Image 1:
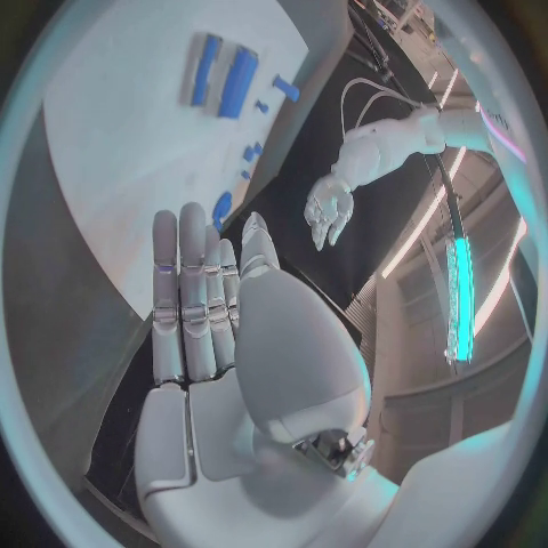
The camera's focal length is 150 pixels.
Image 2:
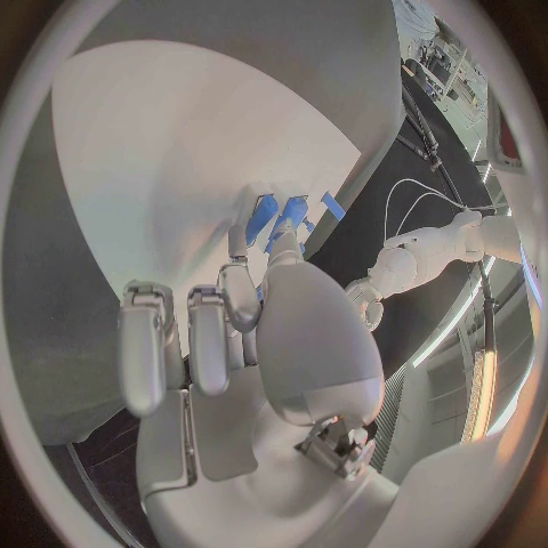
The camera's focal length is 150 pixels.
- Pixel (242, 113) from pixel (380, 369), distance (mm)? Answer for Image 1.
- 2051 millimetres.
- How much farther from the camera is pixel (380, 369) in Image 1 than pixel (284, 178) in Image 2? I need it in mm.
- 1205 millimetres.
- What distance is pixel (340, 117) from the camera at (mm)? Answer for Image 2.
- 125 millimetres.
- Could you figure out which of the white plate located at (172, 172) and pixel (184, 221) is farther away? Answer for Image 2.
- Pixel (184, 221).
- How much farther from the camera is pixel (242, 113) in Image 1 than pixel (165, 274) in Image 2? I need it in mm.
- 68 millimetres.
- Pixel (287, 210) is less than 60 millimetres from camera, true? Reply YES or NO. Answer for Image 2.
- NO.
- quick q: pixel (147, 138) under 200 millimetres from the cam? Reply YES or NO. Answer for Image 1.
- YES.
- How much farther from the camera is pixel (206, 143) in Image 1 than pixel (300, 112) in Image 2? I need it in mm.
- 66 millimetres.
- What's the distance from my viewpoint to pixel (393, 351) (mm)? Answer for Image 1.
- 1535 millimetres.
